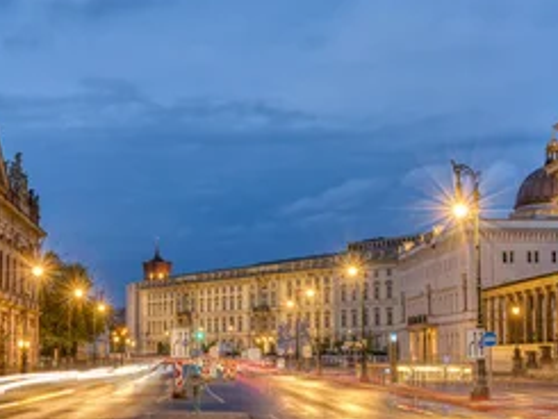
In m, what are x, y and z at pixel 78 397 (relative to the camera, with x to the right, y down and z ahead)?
(-8.22, 7.70, 44.18)

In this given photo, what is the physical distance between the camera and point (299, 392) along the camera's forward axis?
164 ft

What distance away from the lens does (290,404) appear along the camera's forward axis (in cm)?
3776

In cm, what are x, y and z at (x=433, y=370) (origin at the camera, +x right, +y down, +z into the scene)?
(958, 999, 6833)

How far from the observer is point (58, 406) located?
3567 cm

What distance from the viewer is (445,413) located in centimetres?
3398

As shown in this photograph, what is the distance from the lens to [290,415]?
30.4 metres

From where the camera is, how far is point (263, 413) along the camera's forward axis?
1233 inches

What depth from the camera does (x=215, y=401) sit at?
39.7m

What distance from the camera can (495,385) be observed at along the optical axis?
2273 inches

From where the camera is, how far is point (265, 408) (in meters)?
34.1
